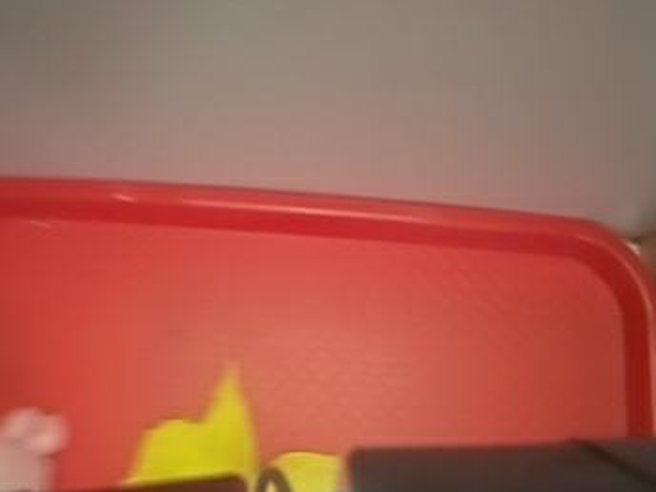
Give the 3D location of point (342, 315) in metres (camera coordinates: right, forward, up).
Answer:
(0.008, 0.341, -0.037)

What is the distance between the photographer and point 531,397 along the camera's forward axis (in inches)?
13.50

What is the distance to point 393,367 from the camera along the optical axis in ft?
1.104

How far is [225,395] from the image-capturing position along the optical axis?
320 millimetres

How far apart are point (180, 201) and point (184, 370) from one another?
90mm

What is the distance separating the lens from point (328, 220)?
346 millimetres

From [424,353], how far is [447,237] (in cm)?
6.7

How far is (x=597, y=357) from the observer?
0.356 metres

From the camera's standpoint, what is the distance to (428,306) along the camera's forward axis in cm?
34.9

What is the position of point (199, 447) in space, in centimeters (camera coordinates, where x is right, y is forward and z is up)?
(-6.5, 31.0, -10.2)

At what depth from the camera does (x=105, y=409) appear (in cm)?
30.9

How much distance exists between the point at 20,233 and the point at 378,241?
0.638 ft

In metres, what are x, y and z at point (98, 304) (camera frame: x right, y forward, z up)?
(-0.120, 0.323, -0.030)

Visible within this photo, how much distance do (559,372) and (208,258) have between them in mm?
205

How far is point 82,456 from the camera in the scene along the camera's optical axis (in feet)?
0.987

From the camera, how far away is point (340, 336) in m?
0.337

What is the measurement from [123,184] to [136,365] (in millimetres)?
97

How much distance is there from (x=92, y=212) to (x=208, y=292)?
0.250ft
